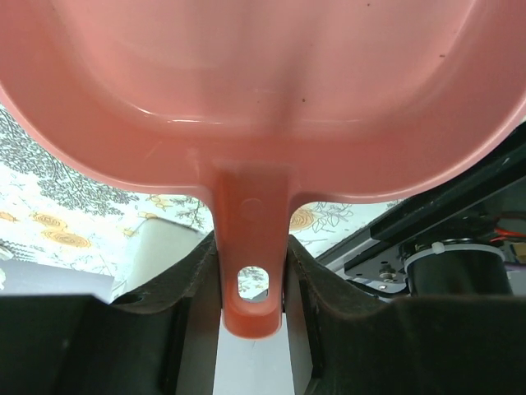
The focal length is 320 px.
Q1. Is the handle narrow enough for fingers limited to a 2 in opening? Yes or no?
A1. Yes

Q2. To place the pink dustpan at the handle, would a person move it down or up in the picture?
A2. Down

